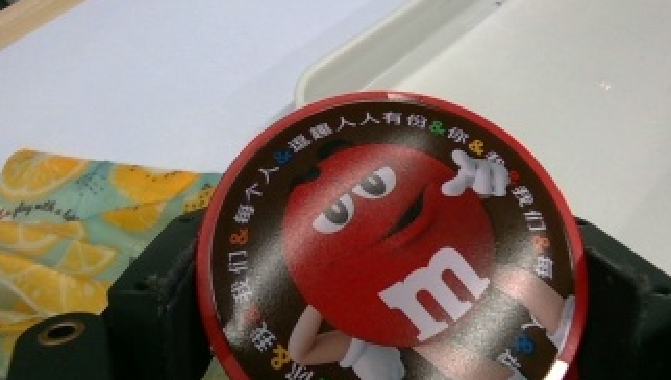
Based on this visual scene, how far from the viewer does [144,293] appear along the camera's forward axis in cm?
6.6

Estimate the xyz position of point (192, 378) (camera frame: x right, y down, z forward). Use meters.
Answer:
(-0.024, 0.032, 0.076)

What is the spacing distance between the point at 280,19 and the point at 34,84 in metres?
0.16

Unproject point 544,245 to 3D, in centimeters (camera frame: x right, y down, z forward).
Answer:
(3.6, 1.0, 7.7)

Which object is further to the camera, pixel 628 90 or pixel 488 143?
pixel 628 90

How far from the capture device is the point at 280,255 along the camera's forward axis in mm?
76

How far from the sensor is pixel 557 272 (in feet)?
0.25

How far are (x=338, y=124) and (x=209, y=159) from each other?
0.18 meters

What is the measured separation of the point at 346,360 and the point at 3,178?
0.810 feet

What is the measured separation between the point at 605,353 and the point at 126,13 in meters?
0.34

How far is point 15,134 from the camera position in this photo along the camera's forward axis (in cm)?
26.5

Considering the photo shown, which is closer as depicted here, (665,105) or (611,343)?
(611,343)

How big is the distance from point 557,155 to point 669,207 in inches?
2.30

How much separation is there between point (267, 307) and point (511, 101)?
231 mm

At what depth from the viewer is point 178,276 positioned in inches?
2.88

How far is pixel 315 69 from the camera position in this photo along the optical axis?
8.95 inches

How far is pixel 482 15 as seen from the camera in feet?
0.98

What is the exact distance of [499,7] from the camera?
30.4cm

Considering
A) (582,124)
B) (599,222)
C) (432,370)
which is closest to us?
(432,370)

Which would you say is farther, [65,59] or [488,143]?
[65,59]

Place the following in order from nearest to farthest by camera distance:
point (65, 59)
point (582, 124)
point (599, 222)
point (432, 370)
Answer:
1. point (432, 370)
2. point (599, 222)
3. point (582, 124)
4. point (65, 59)

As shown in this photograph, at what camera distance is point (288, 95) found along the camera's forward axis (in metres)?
0.27

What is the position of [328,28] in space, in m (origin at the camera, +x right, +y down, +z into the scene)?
(-0.005, -0.106, 0.301)
